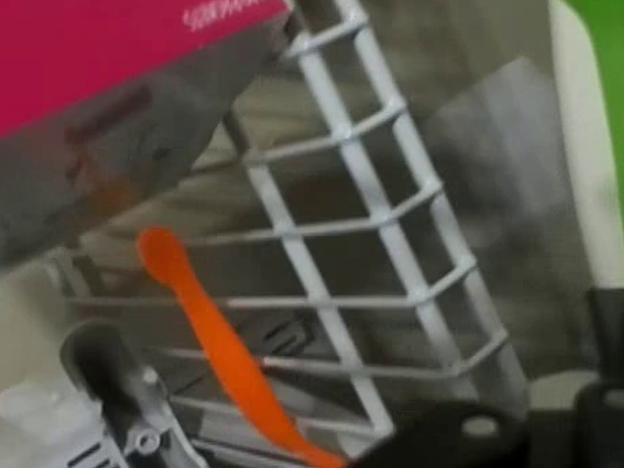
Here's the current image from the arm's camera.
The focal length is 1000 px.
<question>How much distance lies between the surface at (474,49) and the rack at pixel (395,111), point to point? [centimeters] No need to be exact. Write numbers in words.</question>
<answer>Forty-five centimetres</answer>
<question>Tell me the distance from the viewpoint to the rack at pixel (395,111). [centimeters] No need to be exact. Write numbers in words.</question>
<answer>Twenty-eight centimetres</answer>
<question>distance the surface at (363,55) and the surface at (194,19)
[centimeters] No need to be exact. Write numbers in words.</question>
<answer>Six centimetres</answer>
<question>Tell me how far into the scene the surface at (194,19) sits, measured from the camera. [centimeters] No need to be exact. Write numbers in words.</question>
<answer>Twenty-three centimetres</answer>
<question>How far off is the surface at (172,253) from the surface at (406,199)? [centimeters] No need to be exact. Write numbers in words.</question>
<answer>Ten centimetres</answer>
